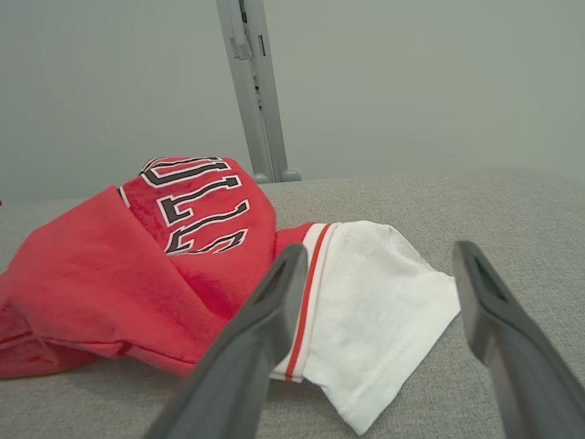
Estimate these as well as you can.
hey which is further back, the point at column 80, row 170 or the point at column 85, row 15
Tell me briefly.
the point at column 80, row 170
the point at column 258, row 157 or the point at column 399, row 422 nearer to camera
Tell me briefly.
The closer one is the point at column 399, row 422.
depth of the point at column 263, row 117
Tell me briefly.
The depth is 69.5 cm.
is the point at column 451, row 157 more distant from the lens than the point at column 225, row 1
Yep
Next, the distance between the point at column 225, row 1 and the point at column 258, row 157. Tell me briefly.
Looks like 25.9 cm.
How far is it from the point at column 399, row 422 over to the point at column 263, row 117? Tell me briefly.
Roughly 59.7 cm.
